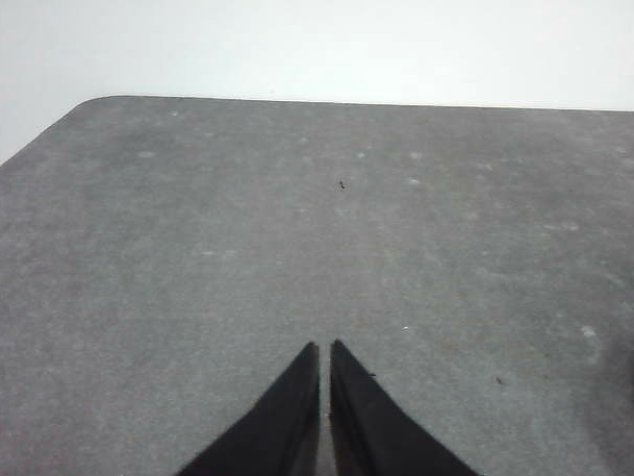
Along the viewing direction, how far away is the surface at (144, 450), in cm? around 22.9 centimetres
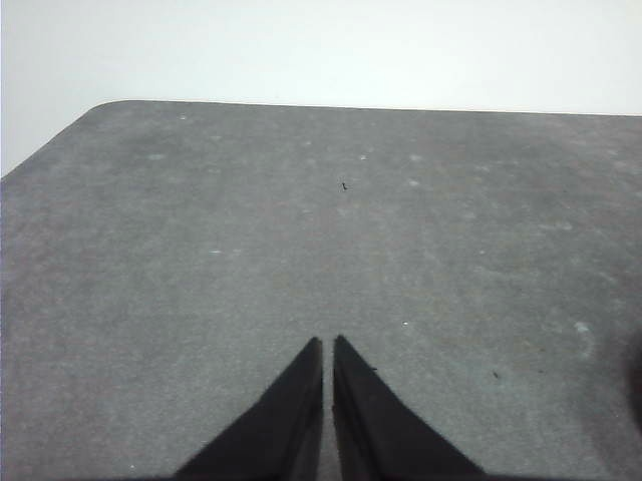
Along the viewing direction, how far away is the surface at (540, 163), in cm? around 55.6 centimetres
